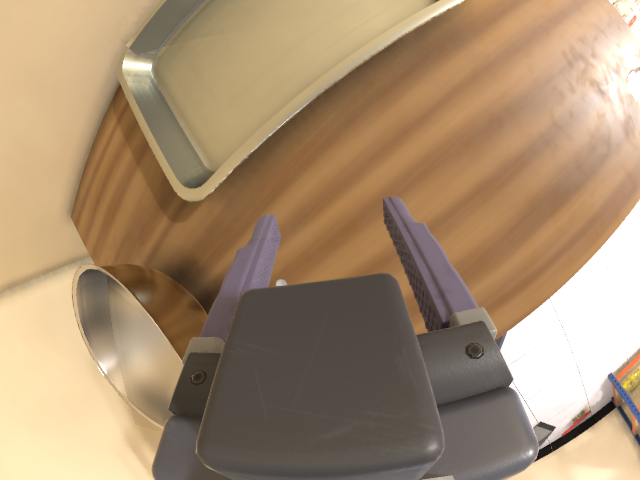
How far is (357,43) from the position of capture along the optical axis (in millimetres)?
215

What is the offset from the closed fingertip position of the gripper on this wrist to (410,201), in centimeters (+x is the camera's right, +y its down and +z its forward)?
(7.9, -2.2, 7.7)

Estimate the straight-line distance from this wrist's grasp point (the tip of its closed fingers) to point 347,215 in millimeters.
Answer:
99

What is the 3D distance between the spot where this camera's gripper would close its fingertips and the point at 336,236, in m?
0.106

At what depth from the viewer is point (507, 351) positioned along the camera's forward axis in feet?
3.658

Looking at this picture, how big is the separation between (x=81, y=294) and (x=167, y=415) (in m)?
0.216

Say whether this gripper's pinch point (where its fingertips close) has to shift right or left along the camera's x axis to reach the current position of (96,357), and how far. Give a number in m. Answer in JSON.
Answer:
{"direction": "left", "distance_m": 0.357}

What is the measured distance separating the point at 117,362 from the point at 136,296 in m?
0.237

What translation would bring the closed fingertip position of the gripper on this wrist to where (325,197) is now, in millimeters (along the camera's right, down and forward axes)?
(-1, -28, 98)

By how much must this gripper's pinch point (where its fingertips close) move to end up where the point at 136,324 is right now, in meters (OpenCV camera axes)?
(-0.309, 0.153, 0.196)

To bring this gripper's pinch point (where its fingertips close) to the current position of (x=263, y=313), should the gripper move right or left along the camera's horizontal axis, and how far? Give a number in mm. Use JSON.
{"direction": "left", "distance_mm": 16}

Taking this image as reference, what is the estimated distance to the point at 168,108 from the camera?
280mm

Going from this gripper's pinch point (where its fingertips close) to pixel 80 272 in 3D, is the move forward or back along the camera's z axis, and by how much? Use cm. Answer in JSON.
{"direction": "forward", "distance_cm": 7.3}

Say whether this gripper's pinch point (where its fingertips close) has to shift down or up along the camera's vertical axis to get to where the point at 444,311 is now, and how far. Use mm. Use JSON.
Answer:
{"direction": "down", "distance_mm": 36}

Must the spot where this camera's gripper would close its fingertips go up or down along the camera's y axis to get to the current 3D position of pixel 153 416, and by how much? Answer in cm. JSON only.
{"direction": "down", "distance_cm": 28.0}

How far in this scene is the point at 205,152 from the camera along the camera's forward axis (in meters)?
0.286

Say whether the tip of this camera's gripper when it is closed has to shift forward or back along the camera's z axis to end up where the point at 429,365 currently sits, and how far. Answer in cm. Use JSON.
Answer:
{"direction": "back", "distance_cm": 11.5}

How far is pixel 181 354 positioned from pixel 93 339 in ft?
0.792

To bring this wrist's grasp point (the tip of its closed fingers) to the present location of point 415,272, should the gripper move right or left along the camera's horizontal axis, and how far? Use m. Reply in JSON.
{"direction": "right", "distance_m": 0.032}

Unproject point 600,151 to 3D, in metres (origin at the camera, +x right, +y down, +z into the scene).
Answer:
(0.299, -0.094, 0.168)
